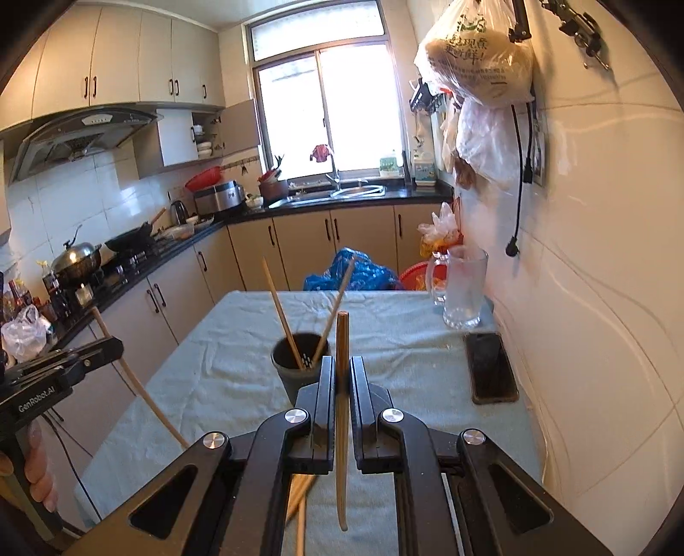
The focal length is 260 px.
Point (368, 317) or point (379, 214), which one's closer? Point (368, 317)
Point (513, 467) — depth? About 4.4cm
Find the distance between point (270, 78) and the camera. About 159.0cm
